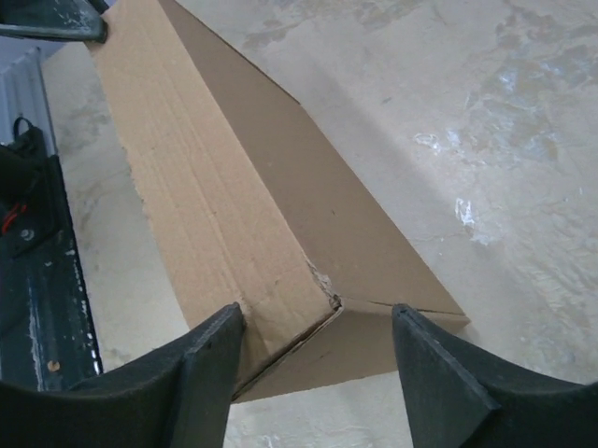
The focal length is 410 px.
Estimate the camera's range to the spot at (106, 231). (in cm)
46.8
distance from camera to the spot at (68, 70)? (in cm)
64.1
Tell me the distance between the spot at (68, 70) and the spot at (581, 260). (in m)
0.713
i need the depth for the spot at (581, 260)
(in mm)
271
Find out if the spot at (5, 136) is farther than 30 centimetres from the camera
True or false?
True
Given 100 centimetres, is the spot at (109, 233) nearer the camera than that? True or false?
True
